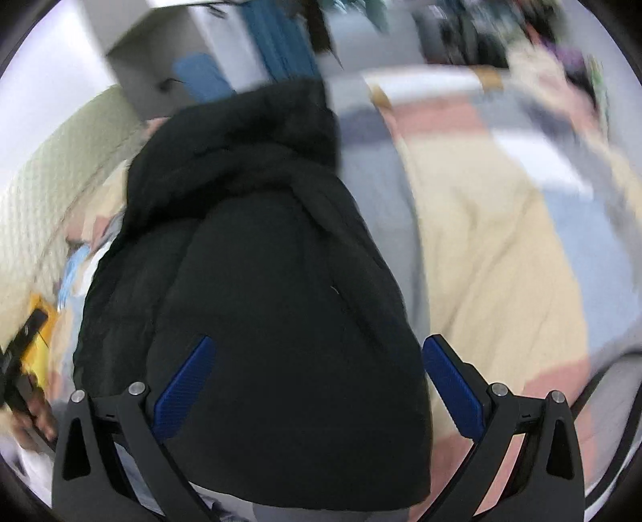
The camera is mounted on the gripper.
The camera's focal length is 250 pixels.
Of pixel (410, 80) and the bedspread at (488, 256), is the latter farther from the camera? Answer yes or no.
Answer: no
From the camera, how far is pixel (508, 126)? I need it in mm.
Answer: about 331 millimeters
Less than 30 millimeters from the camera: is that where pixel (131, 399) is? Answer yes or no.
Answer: no
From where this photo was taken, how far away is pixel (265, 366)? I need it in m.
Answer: about 0.182 meters
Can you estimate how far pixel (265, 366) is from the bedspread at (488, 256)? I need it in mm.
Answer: about 240 millimeters
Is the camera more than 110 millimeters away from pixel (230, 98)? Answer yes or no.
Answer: yes
